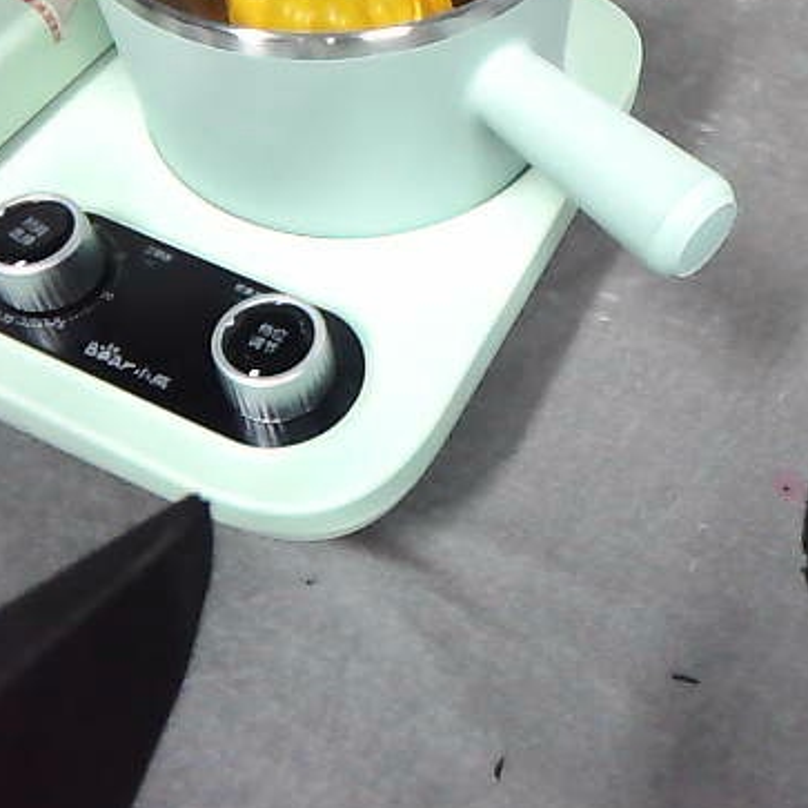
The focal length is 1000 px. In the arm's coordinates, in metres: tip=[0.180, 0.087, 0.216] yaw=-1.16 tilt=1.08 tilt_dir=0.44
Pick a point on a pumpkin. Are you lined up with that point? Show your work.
Pumpkin: at (337, 7)
Spot straight below the gripper: below the image
Gap right in the image ≈ -0.052 m
Gap up in the image ≈ 0.188 m
Image right, in the arm's axes = (cos(yaw), sin(yaw)) = (cos(-1.16), sin(-1.16)) = (0.399, -0.917)
Image up, in the arm's axes = (-sin(yaw), cos(yaw)) = (0.917, 0.399)
Move = gap right × image right + gap up × image up = -0.052 × (0.399, -0.917) + 0.188 × (0.917, 0.399) = (0.152, 0.123) m
New position = tip + move = (0.180, 0.087) + (0.152, 0.123) = (0.332, 0.210) m
Length of the move = √(0.152² + 0.123²) = 0.196 m
Lined up (within 0.02 m)? 0.196 ≥ 0.02, so no
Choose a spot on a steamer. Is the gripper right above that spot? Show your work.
Steamer: at (332, 121)
Spot straight below the gripper: below the image
Gap right in the image ≈ -0.055 m
Gap up in the image ≈ 0.167 m
Image right, in the arm's axes = (cos(yaw), sin(yaw)) = (cos(-1.16), sin(-1.16)) = (0.399, -0.917)
Image up, in the arm's axes = (-sin(yaw), cos(yaw)) = (0.917, 0.399)
Move = gap right × image right + gap up × image up = -0.055 × (0.399, -0.917) + 0.167 × (0.917, 0.399) = (0.131, 0.117) m
New position = tip + move = (0.180, 0.087) + (0.131, 0.117) = (0.311, 0.204) m
Length of the move = √(0.131² + 0.117²) = 0.176 m
Lined up (within 0.02 m)? 0.176 ≥ 0.02, so no
